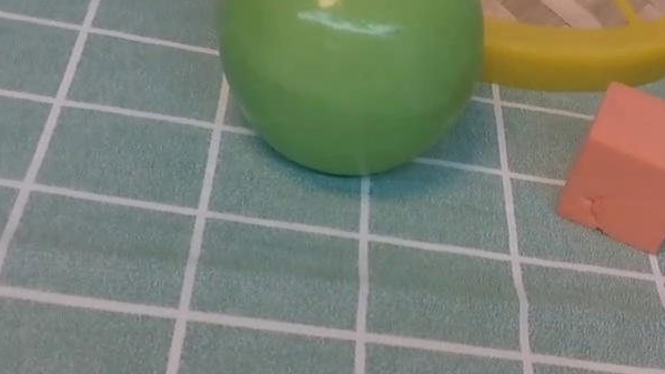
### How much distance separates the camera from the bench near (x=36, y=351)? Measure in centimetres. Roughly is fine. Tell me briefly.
From the viewpoint of this photo, the bench near (x=36, y=351) is 25 cm away.

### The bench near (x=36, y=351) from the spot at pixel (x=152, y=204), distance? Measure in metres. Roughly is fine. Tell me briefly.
The bench near (x=36, y=351) and the spot at pixel (x=152, y=204) are 0.06 m apart.

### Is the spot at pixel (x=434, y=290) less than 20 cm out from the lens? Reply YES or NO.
NO.

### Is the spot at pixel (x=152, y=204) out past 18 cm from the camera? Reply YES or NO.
YES.

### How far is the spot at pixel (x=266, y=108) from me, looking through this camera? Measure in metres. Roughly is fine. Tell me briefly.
The spot at pixel (x=266, y=108) sits 0.30 m from the camera.

